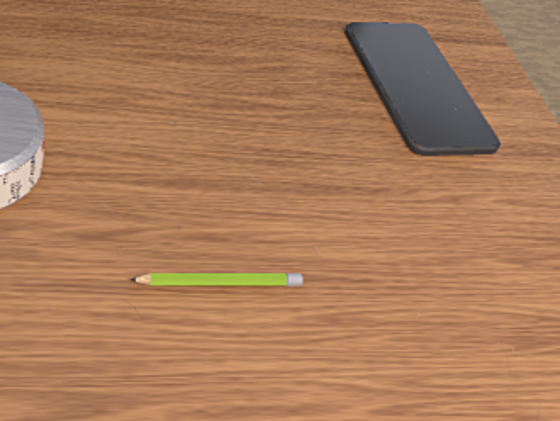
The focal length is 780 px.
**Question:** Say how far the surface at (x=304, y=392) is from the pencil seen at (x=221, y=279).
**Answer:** 7.4cm

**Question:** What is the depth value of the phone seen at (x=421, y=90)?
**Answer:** 58.5cm

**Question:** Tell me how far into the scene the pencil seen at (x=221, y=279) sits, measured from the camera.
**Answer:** 42.2cm

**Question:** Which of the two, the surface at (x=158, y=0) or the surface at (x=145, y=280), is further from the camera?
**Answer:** the surface at (x=158, y=0)

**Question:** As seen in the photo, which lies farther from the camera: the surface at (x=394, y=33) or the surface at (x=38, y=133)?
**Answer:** the surface at (x=394, y=33)

